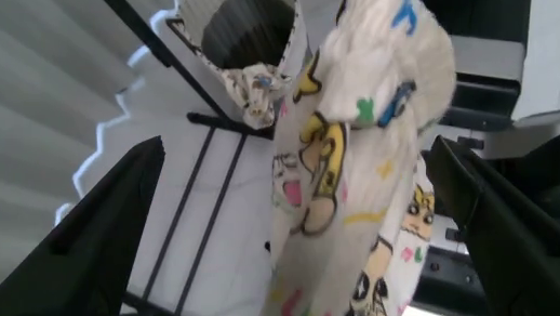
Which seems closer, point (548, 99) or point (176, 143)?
point (548, 99)

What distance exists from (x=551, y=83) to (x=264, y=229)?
1004mm

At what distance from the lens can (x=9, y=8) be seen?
105.1cm

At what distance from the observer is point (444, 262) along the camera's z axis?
36.2 centimetres

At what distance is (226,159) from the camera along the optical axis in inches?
51.92

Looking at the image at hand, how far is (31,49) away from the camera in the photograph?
1.130m

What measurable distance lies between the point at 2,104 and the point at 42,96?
14.5 cm

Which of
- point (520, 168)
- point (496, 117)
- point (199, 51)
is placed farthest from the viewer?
point (199, 51)

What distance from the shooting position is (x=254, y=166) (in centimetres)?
128.2

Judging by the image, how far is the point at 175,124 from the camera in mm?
1443

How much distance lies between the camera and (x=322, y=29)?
4.638 ft

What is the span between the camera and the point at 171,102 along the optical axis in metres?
1.489

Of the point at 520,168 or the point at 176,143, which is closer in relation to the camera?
the point at 520,168

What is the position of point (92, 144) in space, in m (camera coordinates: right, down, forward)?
(-0.810, -0.058, 1.482)

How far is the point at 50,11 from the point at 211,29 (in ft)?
1.813

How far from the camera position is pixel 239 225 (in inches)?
47.99

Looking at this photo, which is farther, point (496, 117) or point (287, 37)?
point (287, 37)

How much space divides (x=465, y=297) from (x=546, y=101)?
1.002 metres

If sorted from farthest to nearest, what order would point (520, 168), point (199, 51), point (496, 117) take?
point (199, 51) > point (496, 117) > point (520, 168)

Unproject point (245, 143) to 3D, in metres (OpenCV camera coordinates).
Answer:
(-0.128, -0.054, 1.320)

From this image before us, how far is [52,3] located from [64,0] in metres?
0.050

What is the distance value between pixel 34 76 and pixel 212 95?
0.631 m

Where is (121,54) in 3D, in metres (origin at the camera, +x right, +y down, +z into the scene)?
(-0.687, -0.449, 1.492)
